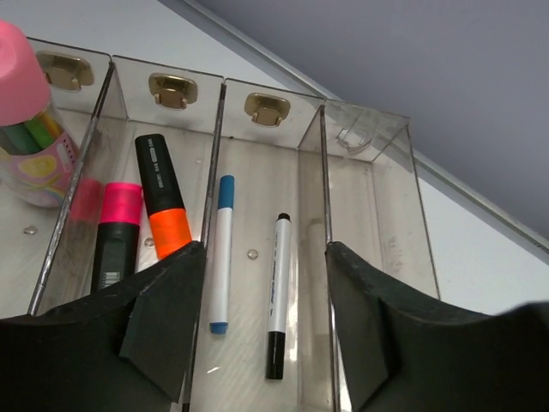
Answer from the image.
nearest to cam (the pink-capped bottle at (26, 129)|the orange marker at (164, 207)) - The pink-capped bottle.
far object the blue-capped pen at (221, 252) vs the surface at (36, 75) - The blue-capped pen at (221, 252).
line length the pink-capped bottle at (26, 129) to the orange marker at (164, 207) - 94mm.
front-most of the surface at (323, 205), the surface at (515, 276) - The surface at (323, 205).
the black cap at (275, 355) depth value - 225mm.
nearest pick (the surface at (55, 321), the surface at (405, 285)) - The surface at (55, 321).
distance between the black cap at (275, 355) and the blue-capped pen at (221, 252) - 80mm.
